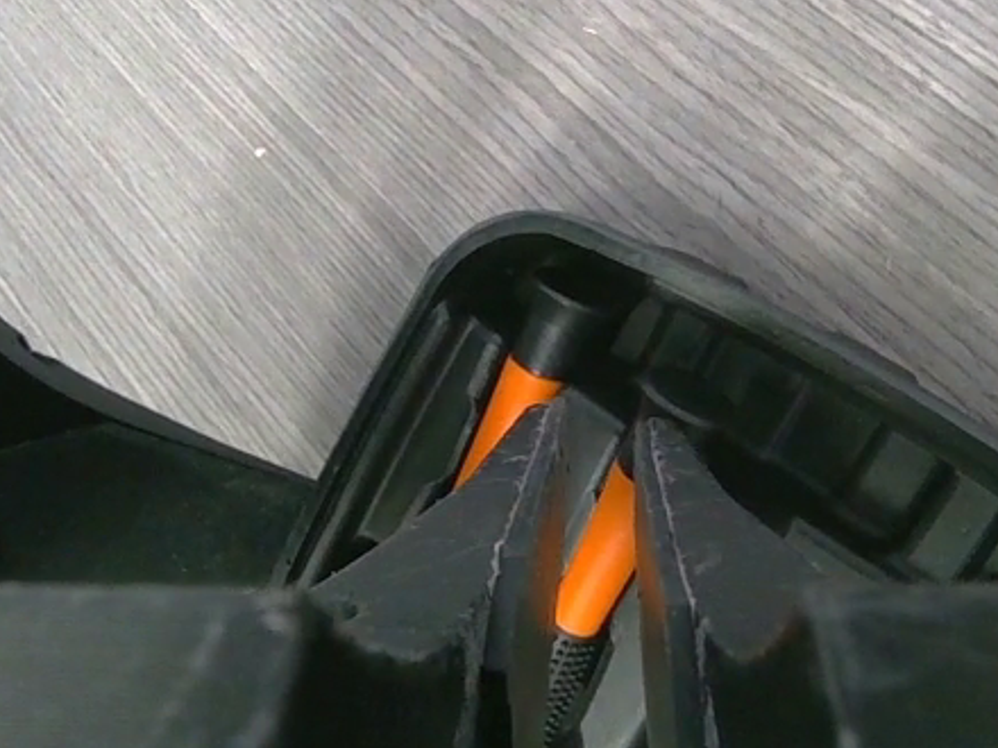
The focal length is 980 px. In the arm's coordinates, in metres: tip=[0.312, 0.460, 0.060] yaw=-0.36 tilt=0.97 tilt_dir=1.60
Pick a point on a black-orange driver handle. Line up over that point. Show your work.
Black-orange driver handle: at (572, 316)
Going straight down, the gripper lands at: (706, 408)
Gap right in the picture: about -0.014 m
Gap up in the picture: about 0.017 m
Picture right, in the arm's axes = (cos(yaw), sin(yaw)) = (cos(-0.36), sin(-0.36)) = (0.936, -0.352)
Picture up, in the arm's axes = (-sin(yaw), cos(yaw)) = (0.352, 0.936)
Move = gap right * picture right + gap up * picture up = -0.014 * (0.936, -0.352) + 0.017 * (0.352, 0.936) = (-0.007, 0.021) m
New position = tip + move = (0.312, 0.460) + (-0.007, 0.021) = (0.305, 0.481) m
Length of the move = sqrt((-0.007)^2 + 0.021^2) = 0.022 m
Lined up already (within 0.02 m)? 0.022 >= 0.02, so no
